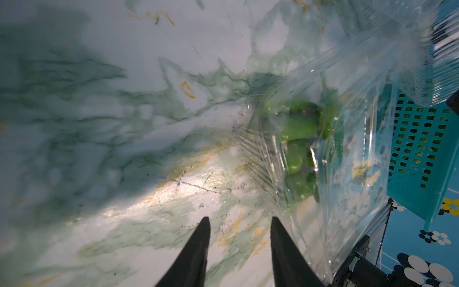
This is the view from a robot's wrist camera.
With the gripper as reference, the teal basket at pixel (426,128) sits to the right.
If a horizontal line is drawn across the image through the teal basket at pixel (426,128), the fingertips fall below it.
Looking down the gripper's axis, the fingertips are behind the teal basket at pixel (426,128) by 16.1cm.
